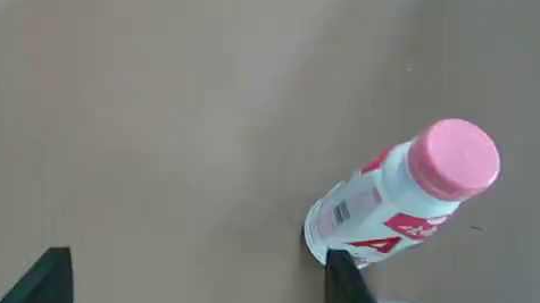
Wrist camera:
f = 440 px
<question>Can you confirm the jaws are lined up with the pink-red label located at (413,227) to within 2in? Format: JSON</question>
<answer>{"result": false}</answer>
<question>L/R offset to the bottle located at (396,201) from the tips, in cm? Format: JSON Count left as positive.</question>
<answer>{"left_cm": -10.5}</answer>
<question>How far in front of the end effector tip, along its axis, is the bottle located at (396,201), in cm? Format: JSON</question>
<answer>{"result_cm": 9.7}</answer>
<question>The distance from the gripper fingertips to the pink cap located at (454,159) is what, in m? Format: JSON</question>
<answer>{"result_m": 0.141}</answer>
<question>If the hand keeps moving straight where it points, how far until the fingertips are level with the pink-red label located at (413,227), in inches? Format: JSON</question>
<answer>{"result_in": 4.0}</answer>
